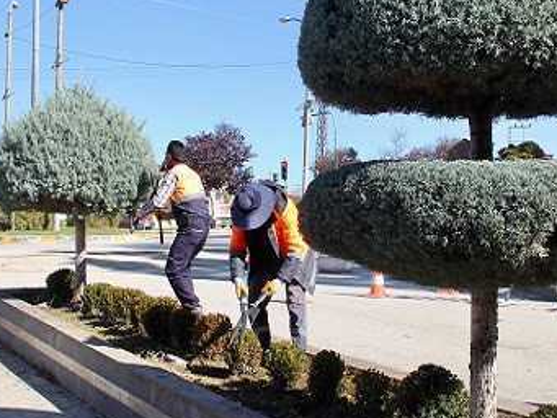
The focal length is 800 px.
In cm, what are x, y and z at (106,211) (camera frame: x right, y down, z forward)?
(-182, 2, 870)

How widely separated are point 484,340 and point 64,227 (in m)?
40.1

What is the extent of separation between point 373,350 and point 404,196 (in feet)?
19.5

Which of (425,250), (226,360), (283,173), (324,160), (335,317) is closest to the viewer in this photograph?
(425,250)

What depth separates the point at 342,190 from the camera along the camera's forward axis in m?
3.32

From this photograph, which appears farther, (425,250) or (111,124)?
(111,124)

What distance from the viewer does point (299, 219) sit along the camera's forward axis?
3.73 metres

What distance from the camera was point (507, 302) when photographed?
40.1 ft

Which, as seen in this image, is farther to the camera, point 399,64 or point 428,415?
point 428,415

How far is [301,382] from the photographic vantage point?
539 centimetres

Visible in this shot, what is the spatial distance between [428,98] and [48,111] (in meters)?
5.81

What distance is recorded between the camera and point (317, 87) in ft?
12.3

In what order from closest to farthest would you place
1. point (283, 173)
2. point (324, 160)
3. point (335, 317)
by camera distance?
point (335, 317) → point (283, 173) → point (324, 160)

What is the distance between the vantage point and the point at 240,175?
49754mm

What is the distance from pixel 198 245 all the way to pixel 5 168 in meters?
2.49

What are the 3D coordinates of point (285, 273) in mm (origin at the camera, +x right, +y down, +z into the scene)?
(55, 509, 6372)

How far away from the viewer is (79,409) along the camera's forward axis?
6.55 metres

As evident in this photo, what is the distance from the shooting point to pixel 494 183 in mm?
2944

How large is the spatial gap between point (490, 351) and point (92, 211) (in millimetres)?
5885

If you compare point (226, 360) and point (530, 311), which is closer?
point (226, 360)

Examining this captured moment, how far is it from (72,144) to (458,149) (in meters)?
5.04

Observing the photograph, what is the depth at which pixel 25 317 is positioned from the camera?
27.6 feet

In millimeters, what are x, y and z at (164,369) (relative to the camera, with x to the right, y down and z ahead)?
(-781, 1104, 5615)
